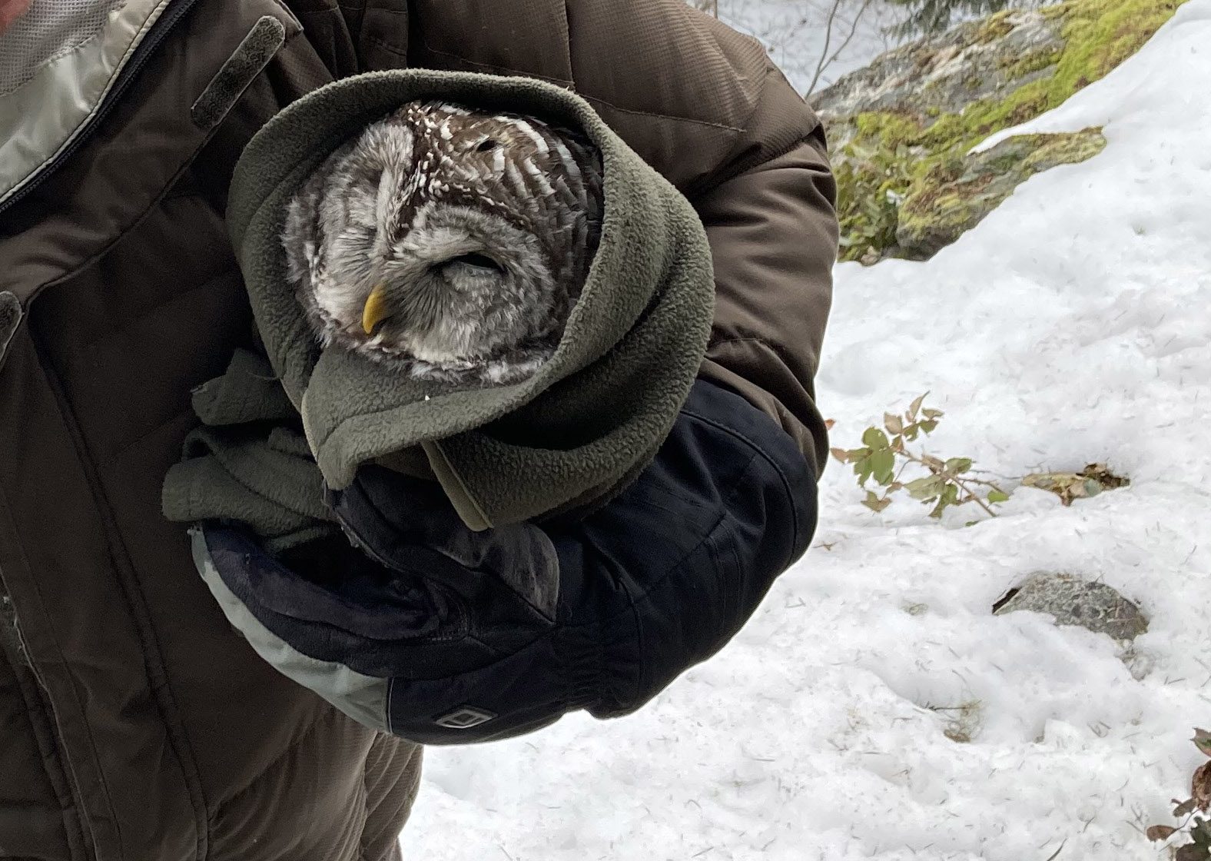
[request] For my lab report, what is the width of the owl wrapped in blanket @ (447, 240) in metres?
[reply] around 0.158 metres
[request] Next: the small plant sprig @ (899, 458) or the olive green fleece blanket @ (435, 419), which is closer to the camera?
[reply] the olive green fleece blanket
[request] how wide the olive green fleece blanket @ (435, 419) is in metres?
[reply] around 0.273 metres
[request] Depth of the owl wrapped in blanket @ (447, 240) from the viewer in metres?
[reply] around 0.824 metres
